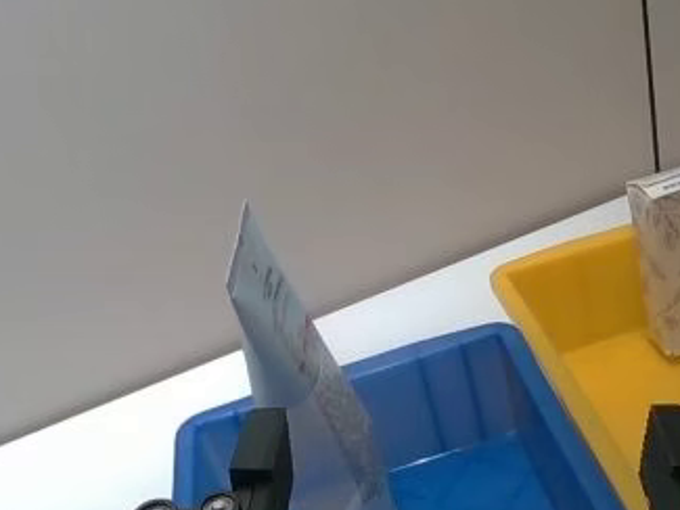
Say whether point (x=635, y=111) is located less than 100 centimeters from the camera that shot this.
Yes.
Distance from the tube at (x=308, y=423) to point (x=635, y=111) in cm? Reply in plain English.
The straight-line distance between point (x=635, y=111) and the tube at (x=308, y=423) is 38 centimeters.
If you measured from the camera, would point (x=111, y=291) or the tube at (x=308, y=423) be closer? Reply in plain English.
Weighing point (x=111, y=291) against the tube at (x=308, y=423) for camera distance, the nearer is the tube at (x=308, y=423).
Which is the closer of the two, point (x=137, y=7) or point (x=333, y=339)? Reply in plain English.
Of point (x=137, y=7) and point (x=333, y=339), the shallower in depth is point (x=137, y=7).
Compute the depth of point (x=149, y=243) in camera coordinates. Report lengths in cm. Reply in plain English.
Point (x=149, y=243) is at a depth of 48 centimeters.
